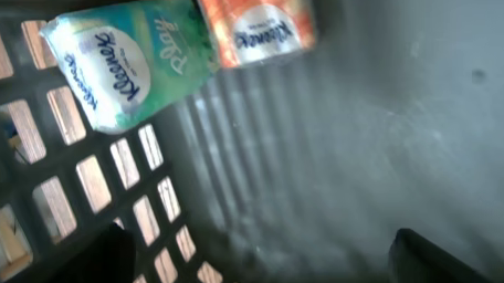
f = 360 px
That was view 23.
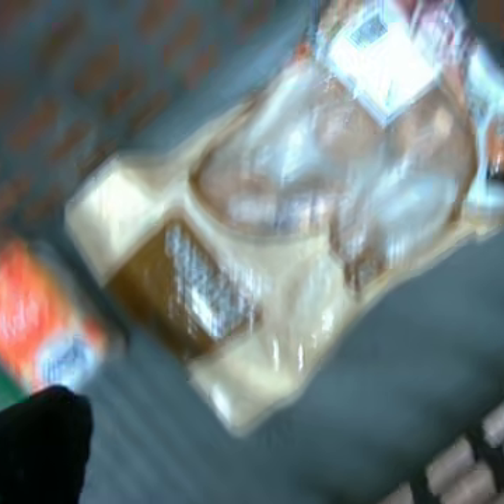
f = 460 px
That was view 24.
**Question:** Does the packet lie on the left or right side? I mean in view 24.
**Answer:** Left.

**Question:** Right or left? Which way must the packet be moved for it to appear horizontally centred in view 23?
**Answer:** Right.

